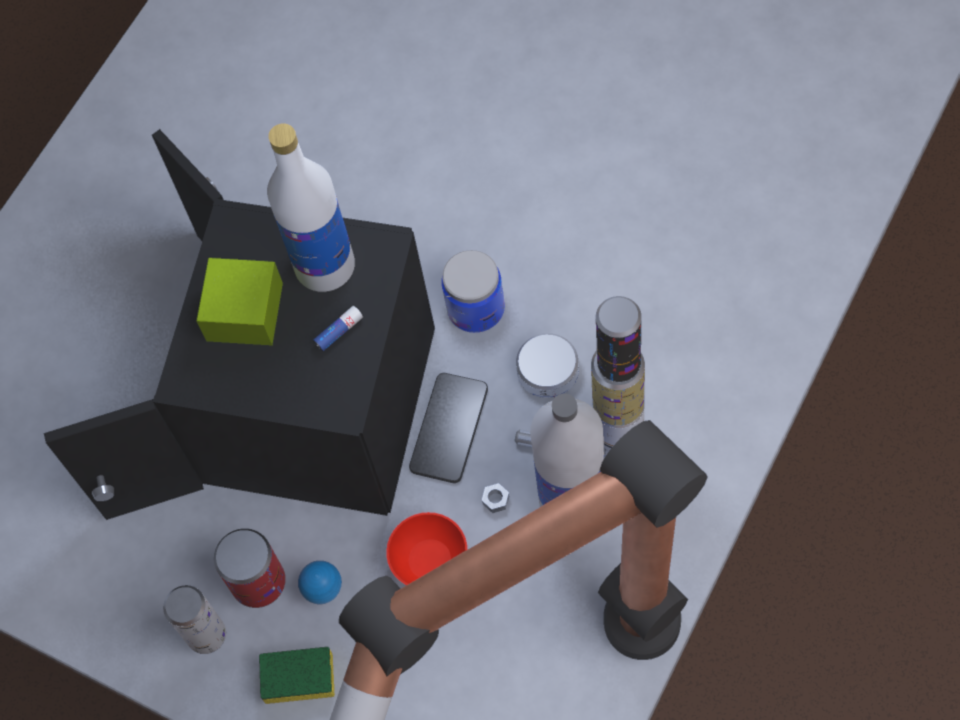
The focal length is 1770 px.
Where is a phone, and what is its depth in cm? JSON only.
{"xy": [448, 428], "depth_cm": 239.4}
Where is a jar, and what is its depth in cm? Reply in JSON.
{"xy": [473, 291], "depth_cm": 237.2}
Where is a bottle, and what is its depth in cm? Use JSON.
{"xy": [308, 215], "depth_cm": 202.3}
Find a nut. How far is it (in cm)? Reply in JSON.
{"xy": [492, 491], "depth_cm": 234.9}
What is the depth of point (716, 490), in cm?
233.7
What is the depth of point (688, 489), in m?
1.783
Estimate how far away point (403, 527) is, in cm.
231.4
